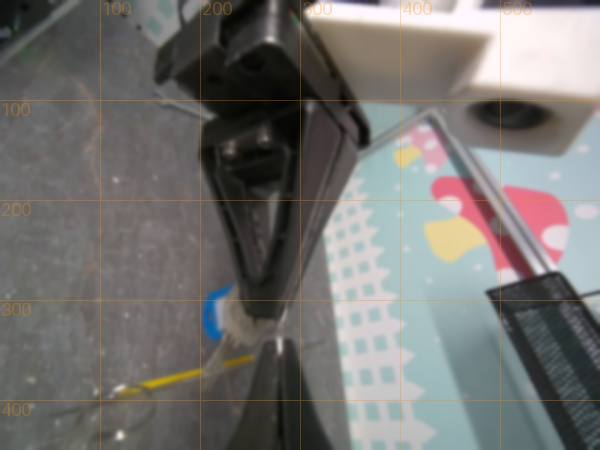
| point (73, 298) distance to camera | 25 cm |
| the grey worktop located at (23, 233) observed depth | 23 cm |
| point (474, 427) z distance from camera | 47 cm |
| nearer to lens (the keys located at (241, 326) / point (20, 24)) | the keys located at (241, 326) |
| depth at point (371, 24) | 8 cm |
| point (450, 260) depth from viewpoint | 60 cm |
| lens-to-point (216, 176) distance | 12 cm |
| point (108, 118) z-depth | 35 cm |
